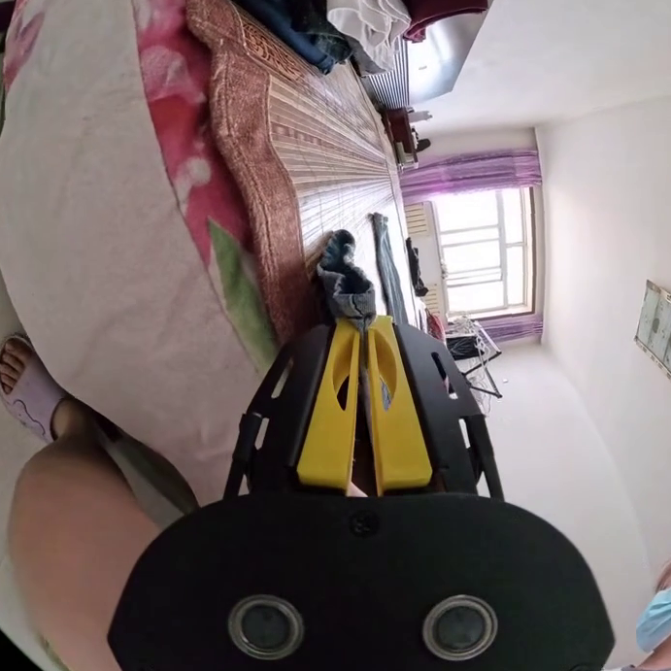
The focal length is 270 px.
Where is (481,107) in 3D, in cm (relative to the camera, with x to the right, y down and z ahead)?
(175.1, -281.8, 238.1)

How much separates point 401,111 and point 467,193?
2581mm

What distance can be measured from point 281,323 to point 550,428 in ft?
15.32

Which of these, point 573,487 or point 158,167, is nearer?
point 158,167

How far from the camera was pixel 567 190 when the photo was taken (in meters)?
2.86

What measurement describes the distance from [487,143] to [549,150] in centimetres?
107.7

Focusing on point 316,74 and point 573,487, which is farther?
point 573,487

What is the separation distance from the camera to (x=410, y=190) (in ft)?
14.19

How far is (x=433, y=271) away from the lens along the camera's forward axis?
5077 millimetres

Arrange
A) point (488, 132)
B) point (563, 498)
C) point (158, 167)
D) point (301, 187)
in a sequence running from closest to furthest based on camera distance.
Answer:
point (158, 167) → point (301, 187) → point (563, 498) → point (488, 132)

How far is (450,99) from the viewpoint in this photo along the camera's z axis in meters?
2.12

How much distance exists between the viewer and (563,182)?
9.451 feet

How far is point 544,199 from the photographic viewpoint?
362.3cm

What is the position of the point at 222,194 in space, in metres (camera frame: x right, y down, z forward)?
(-0.082, -0.098, 0.174)

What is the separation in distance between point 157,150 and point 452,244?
546.5cm

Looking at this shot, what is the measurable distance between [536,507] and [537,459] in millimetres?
735

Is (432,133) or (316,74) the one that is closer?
(316,74)

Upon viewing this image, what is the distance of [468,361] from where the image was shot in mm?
4095

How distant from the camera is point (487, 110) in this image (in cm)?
246.6

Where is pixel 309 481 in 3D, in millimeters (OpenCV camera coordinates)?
(-7, 38, 68)

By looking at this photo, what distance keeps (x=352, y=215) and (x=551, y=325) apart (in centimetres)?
554.0

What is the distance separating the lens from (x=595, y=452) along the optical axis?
257.3 centimetres

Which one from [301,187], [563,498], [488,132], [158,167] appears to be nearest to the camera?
[158,167]
